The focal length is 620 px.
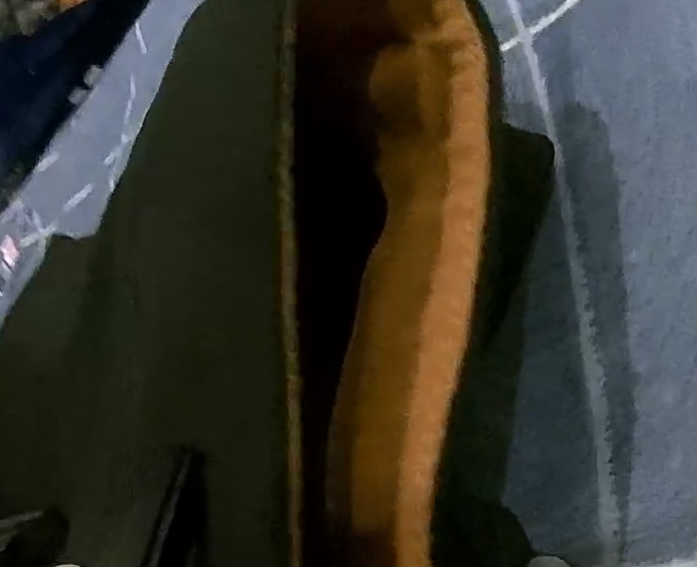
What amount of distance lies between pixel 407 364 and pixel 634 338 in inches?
1.64

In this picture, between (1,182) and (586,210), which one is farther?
(1,182)

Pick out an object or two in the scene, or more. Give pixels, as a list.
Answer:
- pants (202, 244)

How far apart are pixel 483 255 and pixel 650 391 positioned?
38 mm

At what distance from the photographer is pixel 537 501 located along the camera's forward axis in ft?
0.337

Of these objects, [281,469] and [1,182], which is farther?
[1,182]

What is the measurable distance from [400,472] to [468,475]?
0.099 ft

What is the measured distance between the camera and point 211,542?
0.090 m

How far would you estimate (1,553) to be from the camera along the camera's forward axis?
7.64 inches

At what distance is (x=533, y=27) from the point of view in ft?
0.460

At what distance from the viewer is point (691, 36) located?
107mm

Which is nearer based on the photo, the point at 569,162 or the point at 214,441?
the point at 214,441

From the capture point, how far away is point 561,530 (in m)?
0.097

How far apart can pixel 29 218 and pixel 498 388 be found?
1.632ft

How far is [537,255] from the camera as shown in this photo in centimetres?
12.1

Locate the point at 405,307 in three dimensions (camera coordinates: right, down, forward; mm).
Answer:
(9, 4, 101)

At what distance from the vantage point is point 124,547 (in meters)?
0.079

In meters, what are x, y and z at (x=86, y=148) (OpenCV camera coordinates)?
(-0.185, -0.098, 0.403)
